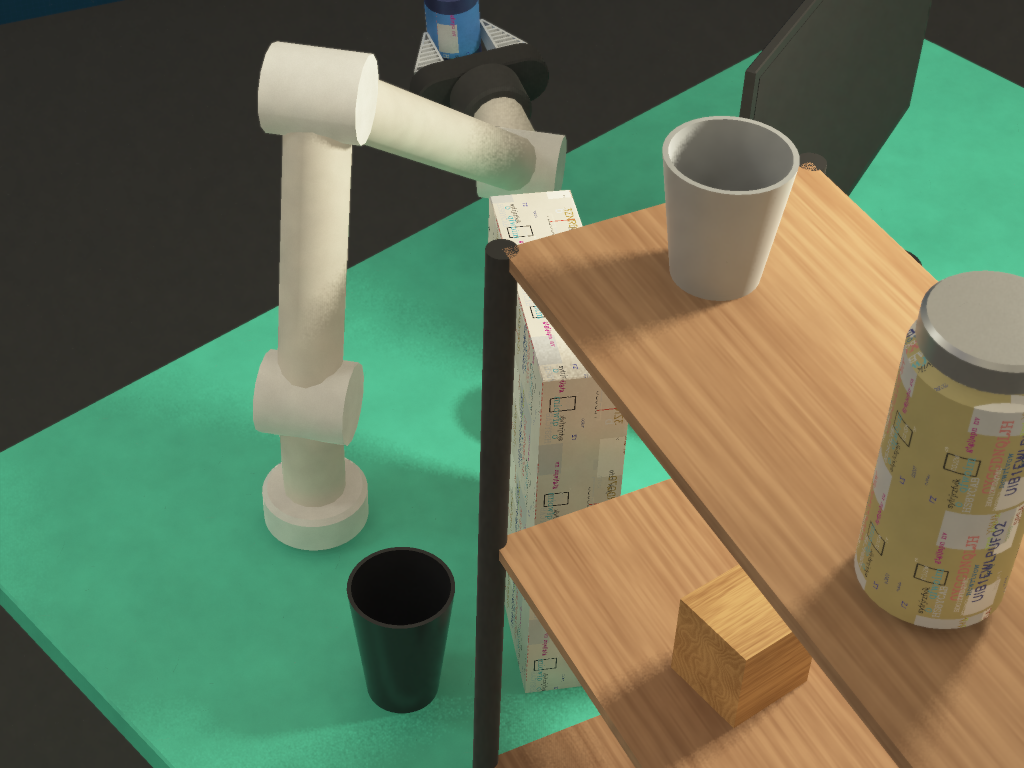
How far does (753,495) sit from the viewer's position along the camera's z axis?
81.6 cm

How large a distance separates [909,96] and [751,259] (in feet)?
3.047

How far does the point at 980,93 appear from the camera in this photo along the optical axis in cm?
193.9

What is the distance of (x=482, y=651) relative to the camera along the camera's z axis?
1.162 meters

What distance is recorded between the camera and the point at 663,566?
42.88 inches

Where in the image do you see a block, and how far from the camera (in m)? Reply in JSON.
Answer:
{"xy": [736, 648], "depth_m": 0.965}

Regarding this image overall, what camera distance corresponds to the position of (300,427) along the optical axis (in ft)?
4.359

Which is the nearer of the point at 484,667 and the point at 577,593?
the point at 577,593

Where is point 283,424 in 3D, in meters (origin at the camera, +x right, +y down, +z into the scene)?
(-0.172, 0.030, 1.330)

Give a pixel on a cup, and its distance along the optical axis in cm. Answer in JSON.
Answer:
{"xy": [401, 599], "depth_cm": 129.4}

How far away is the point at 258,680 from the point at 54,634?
0.163 metres

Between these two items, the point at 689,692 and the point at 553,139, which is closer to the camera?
the point at 689,692

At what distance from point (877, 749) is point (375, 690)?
42.2cm

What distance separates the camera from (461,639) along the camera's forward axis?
1.347 metres

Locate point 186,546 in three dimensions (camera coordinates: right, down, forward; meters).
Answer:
(-0.260, 0.130, 1.409)

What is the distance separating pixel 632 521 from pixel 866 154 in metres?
0.682

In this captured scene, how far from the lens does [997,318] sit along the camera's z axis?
2.223ft

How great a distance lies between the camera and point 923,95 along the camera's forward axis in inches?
76.10

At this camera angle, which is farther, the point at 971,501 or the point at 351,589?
the point at 351,589
